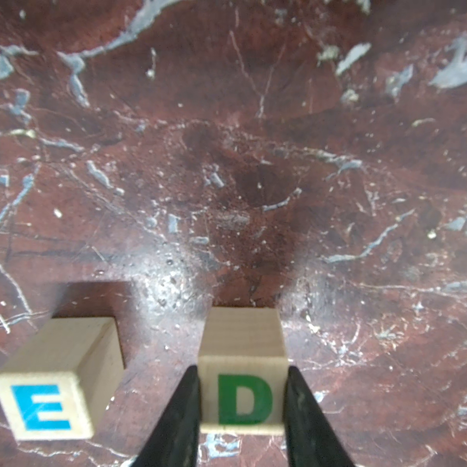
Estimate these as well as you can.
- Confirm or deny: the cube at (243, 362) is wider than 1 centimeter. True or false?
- True.
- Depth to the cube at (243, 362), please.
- About 8.4 centimeters.
